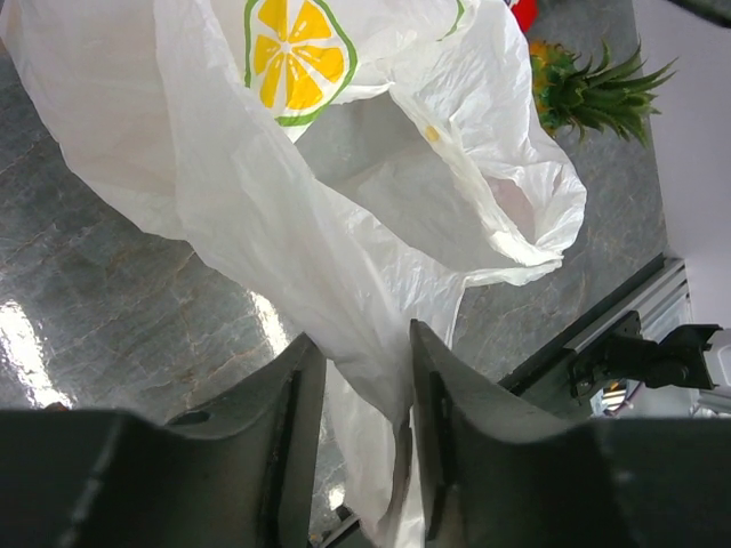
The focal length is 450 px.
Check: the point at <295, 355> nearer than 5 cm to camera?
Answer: no
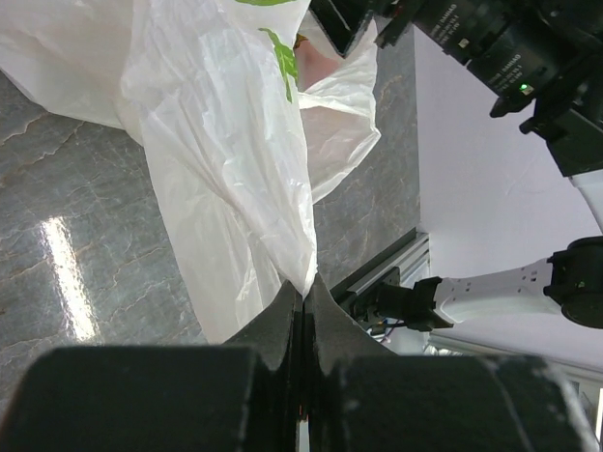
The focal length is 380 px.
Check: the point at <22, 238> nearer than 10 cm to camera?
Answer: no
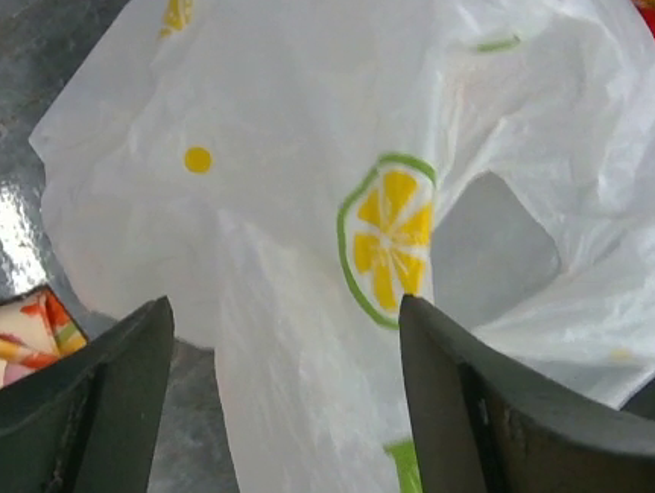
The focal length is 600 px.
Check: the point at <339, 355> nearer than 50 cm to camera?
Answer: yes
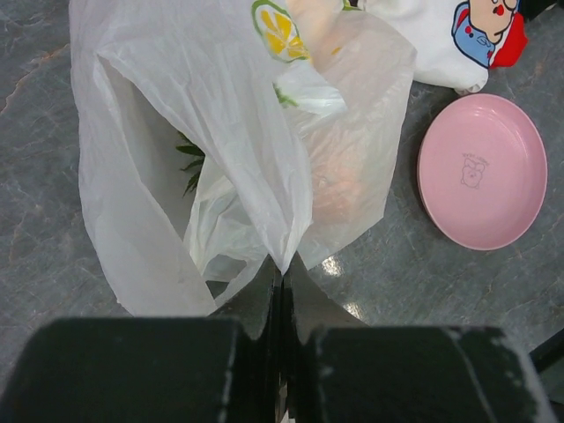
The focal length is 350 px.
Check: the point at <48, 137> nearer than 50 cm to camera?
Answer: yes
